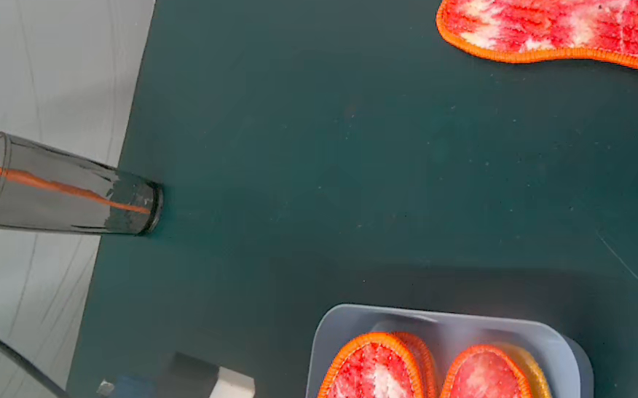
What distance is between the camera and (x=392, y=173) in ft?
1.242

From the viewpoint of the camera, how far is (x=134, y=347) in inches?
23.16

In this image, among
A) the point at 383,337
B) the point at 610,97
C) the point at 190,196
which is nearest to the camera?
the point at 610,97

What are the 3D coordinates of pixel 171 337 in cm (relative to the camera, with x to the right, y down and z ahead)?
(-13.2, 12.6, 54.5)

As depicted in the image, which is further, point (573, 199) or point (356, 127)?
point (356, 127)

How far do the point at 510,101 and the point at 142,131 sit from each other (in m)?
0.512

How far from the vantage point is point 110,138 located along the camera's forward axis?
0.771 metres

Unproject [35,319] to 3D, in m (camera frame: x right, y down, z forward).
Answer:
(-0.326, 0.138, 0.737)

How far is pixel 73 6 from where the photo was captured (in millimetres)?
740

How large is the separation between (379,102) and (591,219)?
20.4 centimetres

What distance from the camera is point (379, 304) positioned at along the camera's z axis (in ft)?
1.178

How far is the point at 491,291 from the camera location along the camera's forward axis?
29.4 centimetres

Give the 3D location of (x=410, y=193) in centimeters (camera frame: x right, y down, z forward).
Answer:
(6.9, -0.4, 36.2)

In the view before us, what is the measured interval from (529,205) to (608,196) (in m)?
0.050

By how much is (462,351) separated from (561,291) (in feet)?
0.219

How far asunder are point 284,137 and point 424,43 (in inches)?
6.45

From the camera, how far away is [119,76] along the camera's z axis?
0.773 m

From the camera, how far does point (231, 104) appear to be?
1.861 feet

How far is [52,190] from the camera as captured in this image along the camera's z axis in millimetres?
570

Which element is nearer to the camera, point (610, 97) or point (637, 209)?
point (637, 209)

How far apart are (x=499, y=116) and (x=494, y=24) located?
0.063 meters

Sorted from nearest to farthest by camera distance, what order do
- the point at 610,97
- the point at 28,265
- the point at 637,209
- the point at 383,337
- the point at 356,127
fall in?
the point at 637,209, the point at 610,97, the point at 383,337, the point at 356,127, the point at 28,265
